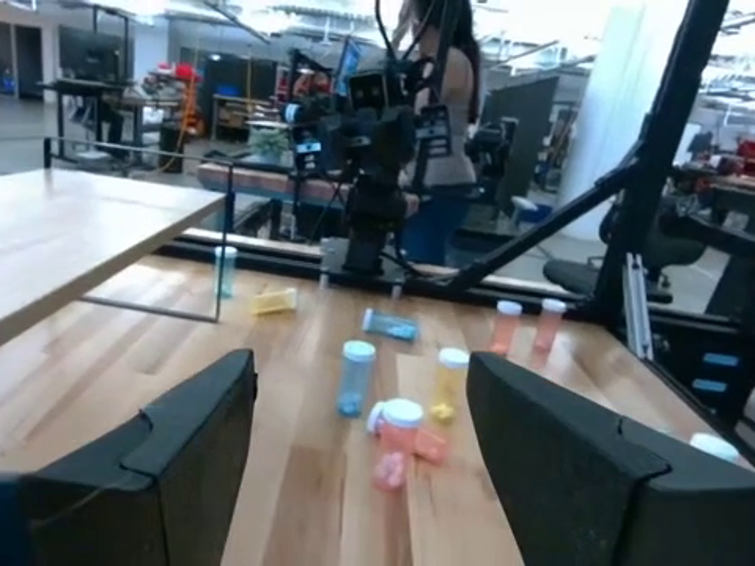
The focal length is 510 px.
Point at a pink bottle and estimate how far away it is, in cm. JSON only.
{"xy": [552, 307], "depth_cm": 62.4}
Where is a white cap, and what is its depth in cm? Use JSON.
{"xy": [357, 351], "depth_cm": 42.2}
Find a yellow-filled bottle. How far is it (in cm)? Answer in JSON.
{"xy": [452, 363], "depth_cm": 42.9}
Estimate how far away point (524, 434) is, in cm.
8.4
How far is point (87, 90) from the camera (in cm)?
401.9
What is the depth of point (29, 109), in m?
4.53
